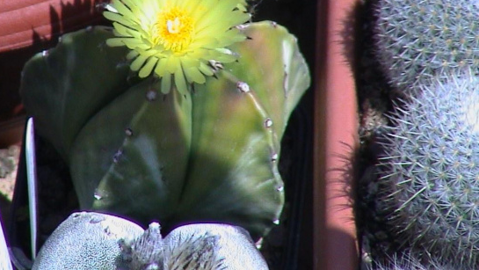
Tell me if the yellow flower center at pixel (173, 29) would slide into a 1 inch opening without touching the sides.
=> Yes.
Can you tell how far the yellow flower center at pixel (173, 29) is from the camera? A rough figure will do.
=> About 0.32 metres.
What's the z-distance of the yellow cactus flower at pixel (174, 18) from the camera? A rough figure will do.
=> About 0.32 metres.
